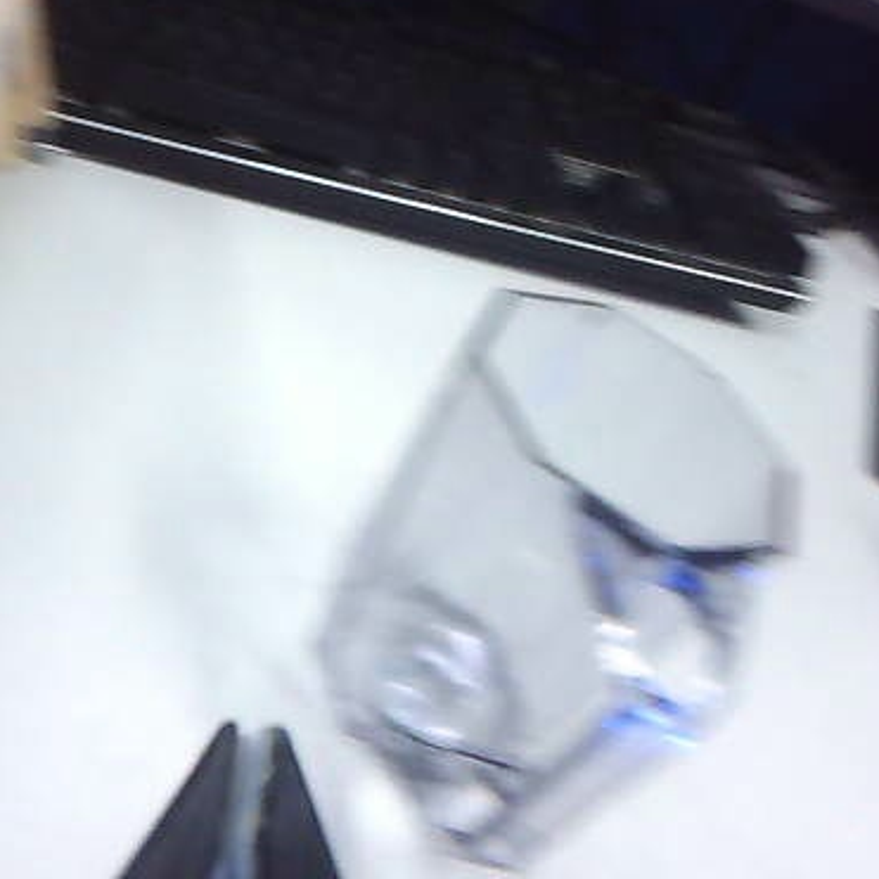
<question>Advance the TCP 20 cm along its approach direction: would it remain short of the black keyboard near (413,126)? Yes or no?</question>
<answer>yes</answer>
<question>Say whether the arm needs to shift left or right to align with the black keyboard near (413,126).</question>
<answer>right</answer>
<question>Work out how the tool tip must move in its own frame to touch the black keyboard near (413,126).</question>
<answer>right: 3.0 cm, down: 7.5 cm, forward: 38.2 cm</answer>
